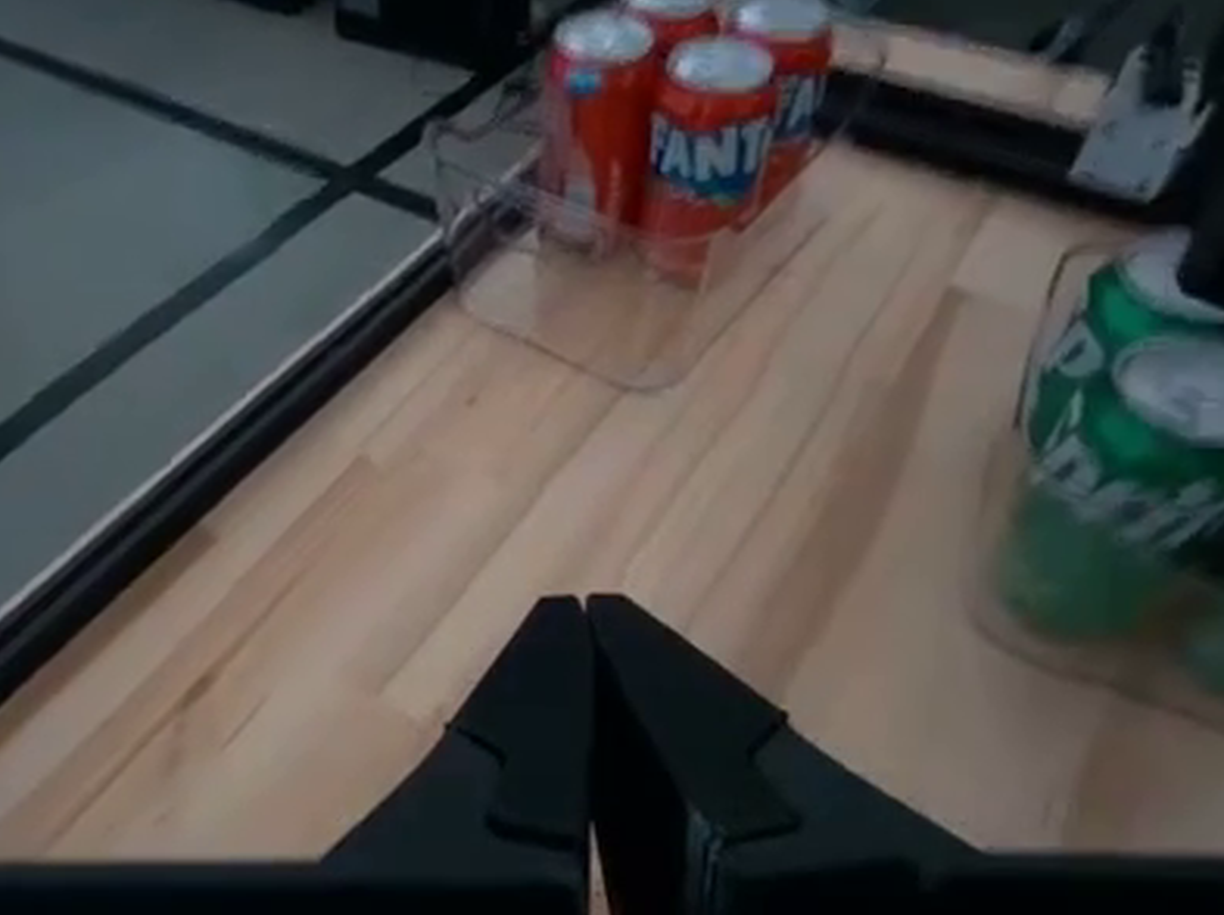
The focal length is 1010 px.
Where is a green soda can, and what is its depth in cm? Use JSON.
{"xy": [1160, 449], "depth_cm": 35.3}
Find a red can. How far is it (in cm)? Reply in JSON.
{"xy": [777, 20], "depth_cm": 56.5}
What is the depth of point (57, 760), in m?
0.413
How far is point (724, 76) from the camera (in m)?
0.525
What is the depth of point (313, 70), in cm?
268.2
